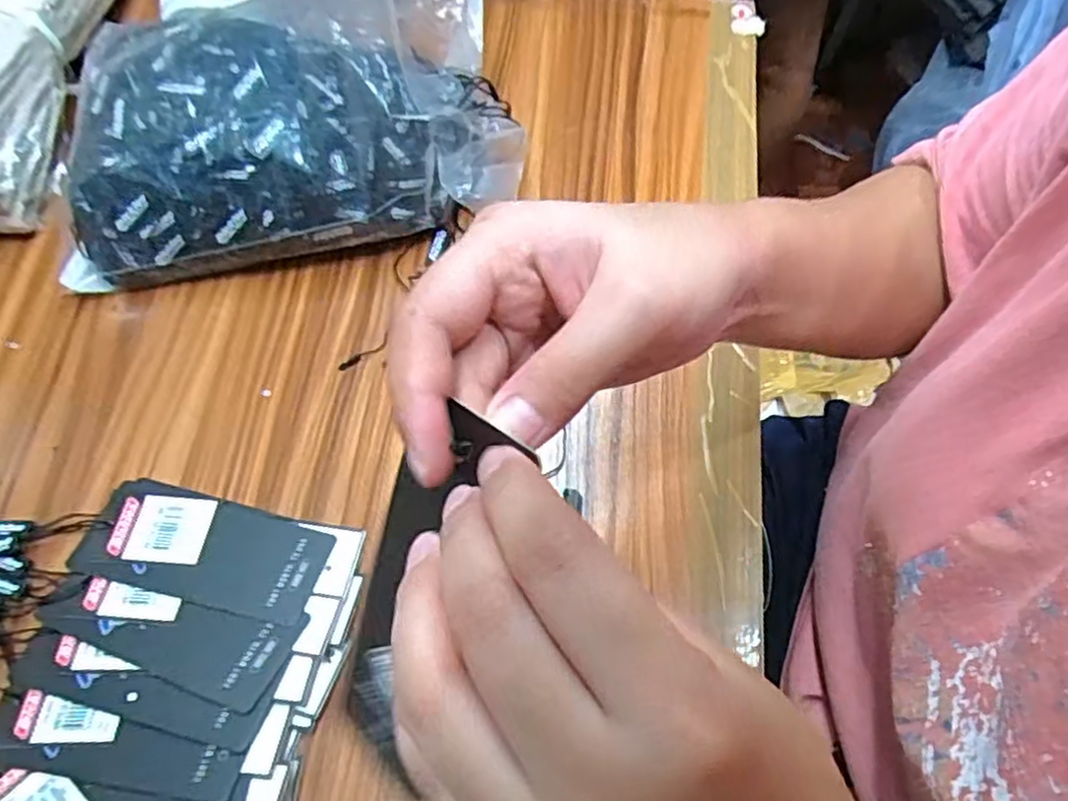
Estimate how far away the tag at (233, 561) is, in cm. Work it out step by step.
Opposite edges: (93, 523), (346, 587)
True size ≈ 12.3 cm
Size in the image = √((346 − 93)² + (587 − 523)²) = 261 px
Focal length ≈ 700 px
Distance from the camera = focal length × true size / size in the image = 700 × 12.3 / 261 = 33.0 cm
